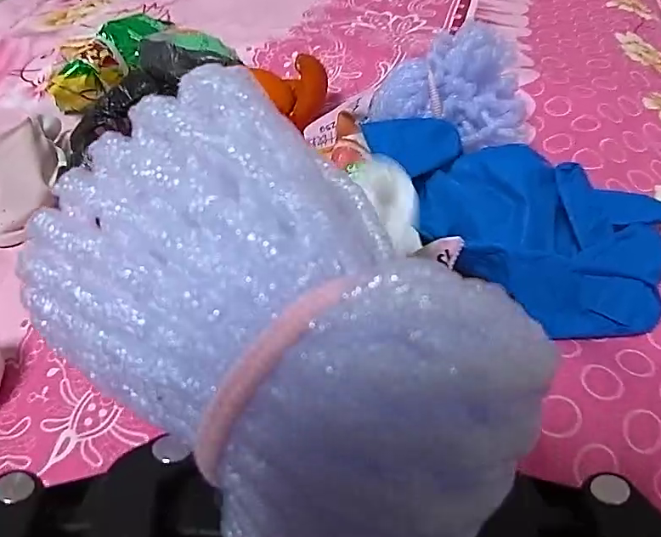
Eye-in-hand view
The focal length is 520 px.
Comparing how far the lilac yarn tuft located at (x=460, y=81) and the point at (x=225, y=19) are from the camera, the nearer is the lilac yarn tuft located at (x=460, y=81).
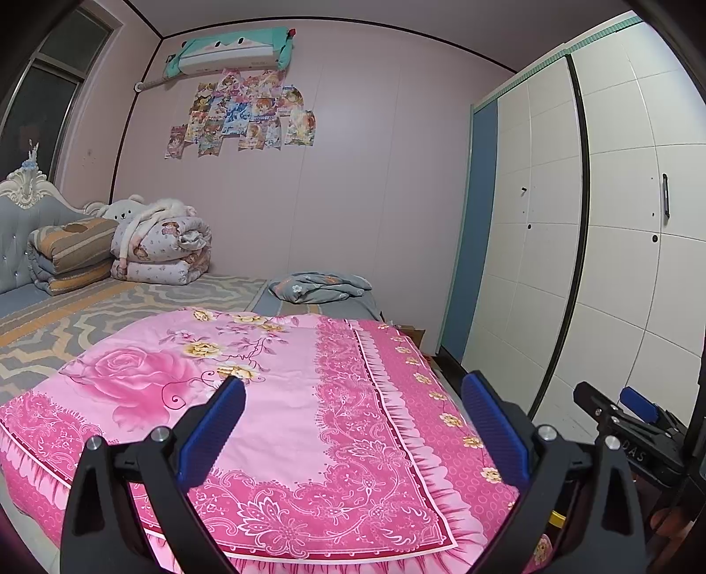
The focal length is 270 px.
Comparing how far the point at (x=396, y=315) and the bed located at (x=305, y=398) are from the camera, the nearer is the bed located at (x=305, y=398).
